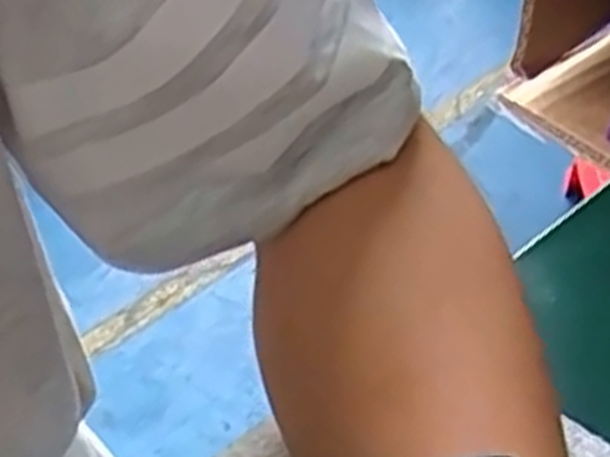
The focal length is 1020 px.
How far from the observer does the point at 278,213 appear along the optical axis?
0.944ft

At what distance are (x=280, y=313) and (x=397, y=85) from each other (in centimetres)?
7.3

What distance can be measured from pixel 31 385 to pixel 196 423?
0.937 metres

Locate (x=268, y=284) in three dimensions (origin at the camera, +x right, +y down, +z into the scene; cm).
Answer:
(-1.1, 1.6, 30.2)

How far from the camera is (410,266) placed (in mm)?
271

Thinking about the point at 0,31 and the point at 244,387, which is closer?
the point at 0,31

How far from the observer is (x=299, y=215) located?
0.949 ft

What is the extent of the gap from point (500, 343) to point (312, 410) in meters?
0.051

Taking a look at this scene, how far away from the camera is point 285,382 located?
0.918 ft

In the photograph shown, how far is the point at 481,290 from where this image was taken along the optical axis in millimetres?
271

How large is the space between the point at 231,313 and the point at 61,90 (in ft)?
3.640

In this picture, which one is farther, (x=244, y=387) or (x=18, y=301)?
(x=244, y=387)

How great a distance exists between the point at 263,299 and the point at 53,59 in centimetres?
10.0

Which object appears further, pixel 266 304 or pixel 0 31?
pixel 266 304

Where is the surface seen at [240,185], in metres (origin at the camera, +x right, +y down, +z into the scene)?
(-0.018, -0.012, 0.293)

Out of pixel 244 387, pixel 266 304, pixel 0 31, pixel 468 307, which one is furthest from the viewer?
pixel 244 387

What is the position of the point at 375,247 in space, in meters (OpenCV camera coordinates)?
(0.019, 0.005, 0.276)

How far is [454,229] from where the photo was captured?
11.16 inches

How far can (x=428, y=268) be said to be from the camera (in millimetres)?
271

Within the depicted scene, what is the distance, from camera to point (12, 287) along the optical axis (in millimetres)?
283

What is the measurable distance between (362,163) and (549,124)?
0.154 meters

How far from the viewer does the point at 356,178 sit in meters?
0.285

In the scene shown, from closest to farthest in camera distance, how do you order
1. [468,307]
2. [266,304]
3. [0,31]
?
[0,31] < [468,307] < [266,304]
